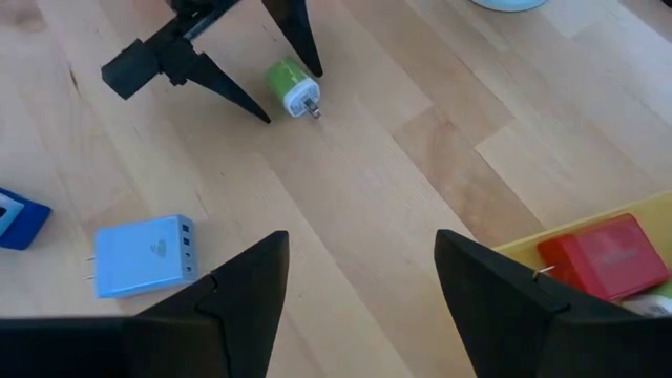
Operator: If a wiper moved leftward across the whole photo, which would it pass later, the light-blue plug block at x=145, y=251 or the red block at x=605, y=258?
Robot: The light-blue plug block.
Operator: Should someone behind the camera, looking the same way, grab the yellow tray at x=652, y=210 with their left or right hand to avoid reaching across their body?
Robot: Right.
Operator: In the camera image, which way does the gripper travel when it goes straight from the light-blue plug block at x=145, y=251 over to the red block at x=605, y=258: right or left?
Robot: Right.
